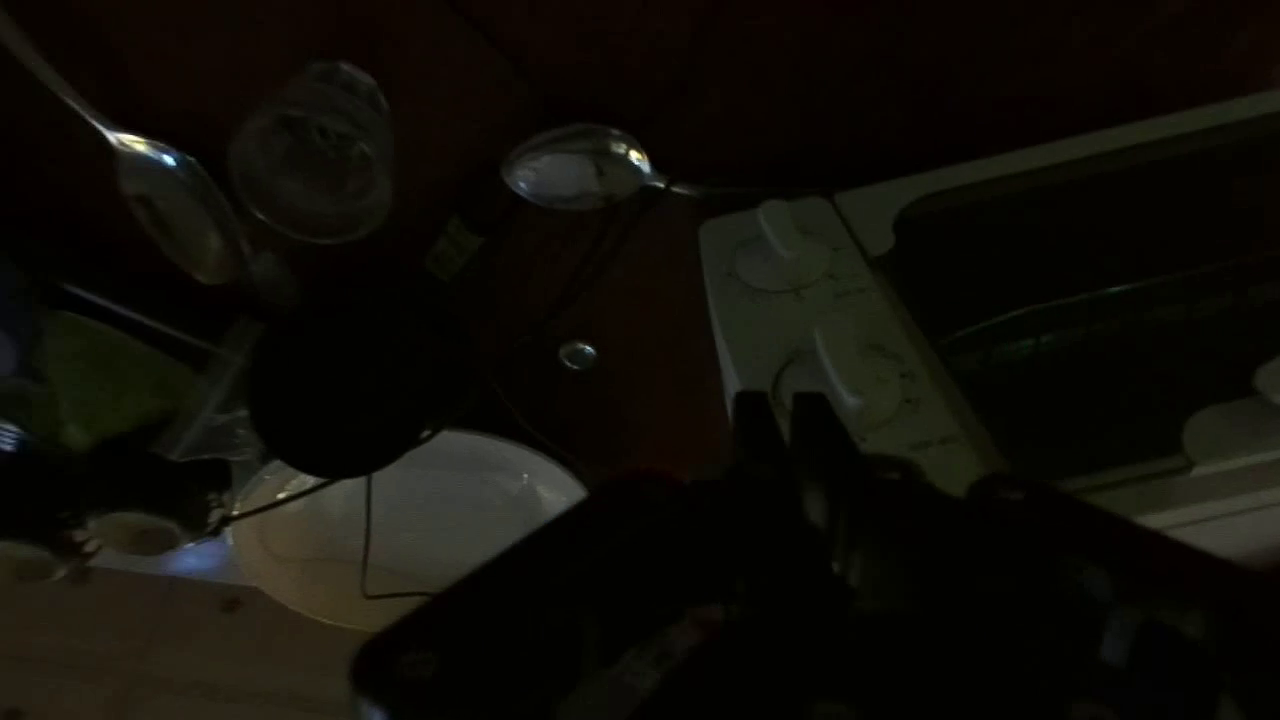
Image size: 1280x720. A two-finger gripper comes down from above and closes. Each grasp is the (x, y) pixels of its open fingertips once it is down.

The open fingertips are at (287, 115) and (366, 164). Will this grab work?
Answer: No

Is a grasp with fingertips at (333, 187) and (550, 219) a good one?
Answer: No

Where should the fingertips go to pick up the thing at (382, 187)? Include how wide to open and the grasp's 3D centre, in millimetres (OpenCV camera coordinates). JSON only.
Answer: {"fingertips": [[216, 92], [423, 186]], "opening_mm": 75, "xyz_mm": [-120, -83, 275]}

